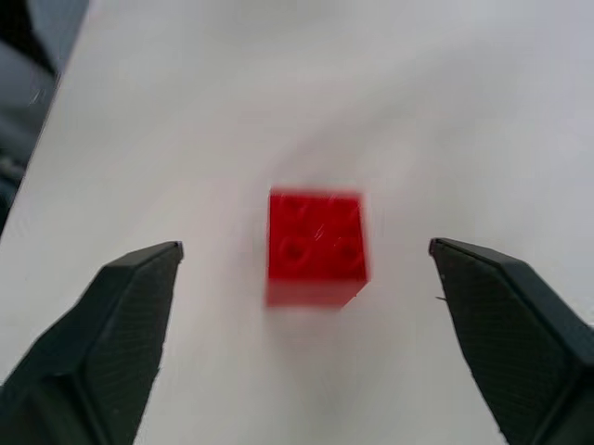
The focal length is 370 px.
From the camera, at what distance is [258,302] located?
144 mm

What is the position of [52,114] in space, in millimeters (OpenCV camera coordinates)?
(-117, -52, 177)

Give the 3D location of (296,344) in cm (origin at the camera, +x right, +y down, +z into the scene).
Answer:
(0.2, 4.7, 14.0)

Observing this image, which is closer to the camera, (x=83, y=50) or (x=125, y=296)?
(x=125, y=296)

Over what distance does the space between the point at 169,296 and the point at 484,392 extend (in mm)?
77

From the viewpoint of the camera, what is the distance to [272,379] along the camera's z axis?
133mm

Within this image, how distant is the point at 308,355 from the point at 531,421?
0.272 ft

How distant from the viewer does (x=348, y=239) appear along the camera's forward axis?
12.0 cm

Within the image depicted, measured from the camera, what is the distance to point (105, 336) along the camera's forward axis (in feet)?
0.196

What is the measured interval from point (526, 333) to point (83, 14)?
255 millimetres

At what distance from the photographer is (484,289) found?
77 millimetres

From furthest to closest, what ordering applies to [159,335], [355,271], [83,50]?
[83,50]
[355,271]
[159,335]

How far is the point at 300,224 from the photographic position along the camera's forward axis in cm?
12.1

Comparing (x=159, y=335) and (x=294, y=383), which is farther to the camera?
(x=294, y=383)

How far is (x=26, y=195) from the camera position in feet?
0.519

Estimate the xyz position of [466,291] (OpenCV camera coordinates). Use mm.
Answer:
(41, 17, 85)

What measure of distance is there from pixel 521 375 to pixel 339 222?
0.068 m

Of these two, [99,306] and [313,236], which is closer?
[99,306]

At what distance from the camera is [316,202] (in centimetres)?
12.4

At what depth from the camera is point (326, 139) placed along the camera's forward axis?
18.2 cm

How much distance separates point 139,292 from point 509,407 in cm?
7.6

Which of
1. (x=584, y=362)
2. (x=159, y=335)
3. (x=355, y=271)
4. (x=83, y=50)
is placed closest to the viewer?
(x=584, y=362)
